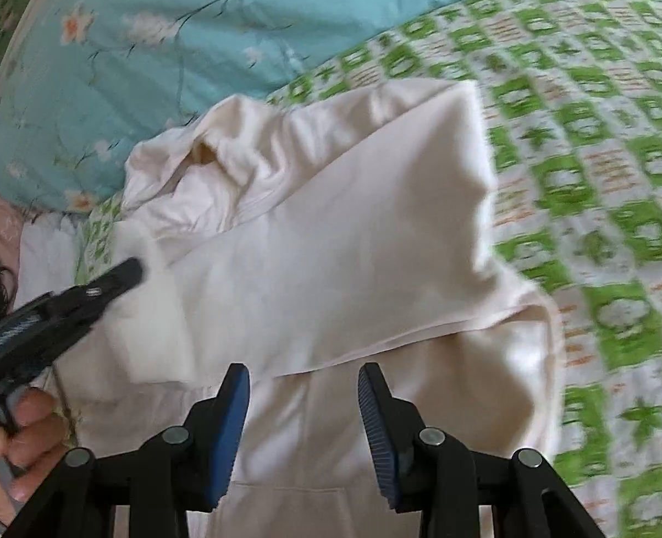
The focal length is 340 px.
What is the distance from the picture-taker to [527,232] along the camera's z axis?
0.18 meters

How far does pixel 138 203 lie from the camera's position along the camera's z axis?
393 mm

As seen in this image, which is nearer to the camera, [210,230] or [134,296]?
[134,296]

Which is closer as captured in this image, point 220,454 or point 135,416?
point 220,454

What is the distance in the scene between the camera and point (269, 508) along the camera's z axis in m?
0.18

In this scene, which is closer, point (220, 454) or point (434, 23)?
point (220, 454)

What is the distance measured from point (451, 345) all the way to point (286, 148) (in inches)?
10.38

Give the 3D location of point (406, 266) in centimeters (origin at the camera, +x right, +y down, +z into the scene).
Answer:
(5.0, -0.2, 22.0)

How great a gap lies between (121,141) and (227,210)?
11.14 inches

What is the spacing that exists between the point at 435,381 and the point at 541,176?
0.484 feet

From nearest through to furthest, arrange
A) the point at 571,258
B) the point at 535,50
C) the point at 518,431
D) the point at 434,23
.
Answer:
the point at 518,431
the point at 571,258
the point at 535,50
the point at 434,23

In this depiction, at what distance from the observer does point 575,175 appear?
17.0 centimetres

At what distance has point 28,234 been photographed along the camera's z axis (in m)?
0.58

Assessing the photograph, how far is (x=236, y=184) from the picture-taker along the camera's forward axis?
1.205 ft

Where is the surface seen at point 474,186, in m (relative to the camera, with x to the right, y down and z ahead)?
(0.091, -0.052, 0.195)

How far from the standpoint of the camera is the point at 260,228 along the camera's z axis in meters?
0.33

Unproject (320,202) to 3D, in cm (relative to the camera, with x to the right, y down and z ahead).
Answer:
(-0.9, -5.9, 29.8)

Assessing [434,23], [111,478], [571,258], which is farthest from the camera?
[434,23]

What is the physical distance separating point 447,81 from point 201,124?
0.947ft

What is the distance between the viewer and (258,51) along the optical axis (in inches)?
13.88

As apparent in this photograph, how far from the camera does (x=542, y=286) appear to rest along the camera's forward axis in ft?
0.51

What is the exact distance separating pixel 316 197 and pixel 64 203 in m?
0.60

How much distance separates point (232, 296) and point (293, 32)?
12.42 inches
